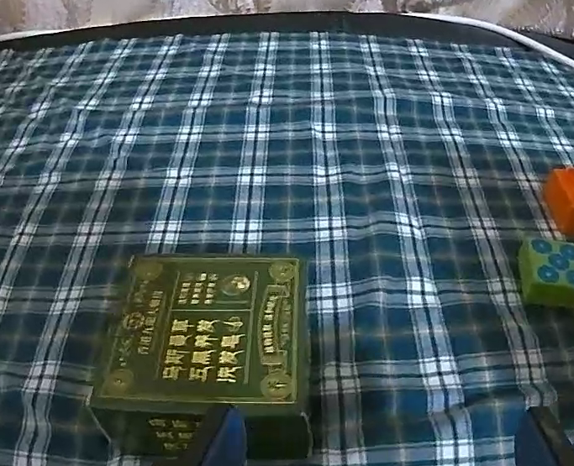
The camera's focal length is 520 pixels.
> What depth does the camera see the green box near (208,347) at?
Looks like 15.5cm.
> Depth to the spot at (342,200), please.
Maybe 25.1cm.
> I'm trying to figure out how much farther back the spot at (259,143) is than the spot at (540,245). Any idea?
The spot at (259,143) is 7.3cm farther back.
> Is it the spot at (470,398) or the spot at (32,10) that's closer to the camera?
The spot at (470,398) is closer to the camera.
